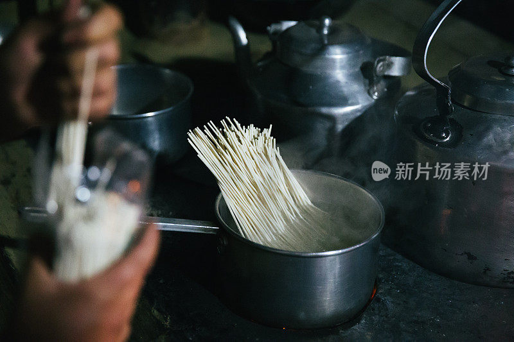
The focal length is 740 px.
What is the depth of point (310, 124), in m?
0.991
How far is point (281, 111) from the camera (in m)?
1.002
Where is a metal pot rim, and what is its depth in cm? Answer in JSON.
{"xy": [307, 253], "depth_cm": 76.6}
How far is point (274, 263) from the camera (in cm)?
77.8
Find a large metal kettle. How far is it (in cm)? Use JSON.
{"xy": [320, 83], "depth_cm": 100.3}
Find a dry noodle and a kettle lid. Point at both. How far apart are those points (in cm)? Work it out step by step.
Dry noodle: at (259, 187), depth ≈ 85.8 cm
Kettle lid: at (324, 46), depth ≈ 100.4 cm
Offset across the image ≈ 20.7 cm
Depth offset = 100.4 - 85.8 = 14.6 cm
Total distance = √(offset across the image² + depth offset²) = √(20.7² + 14.6²) = 25.3 cm
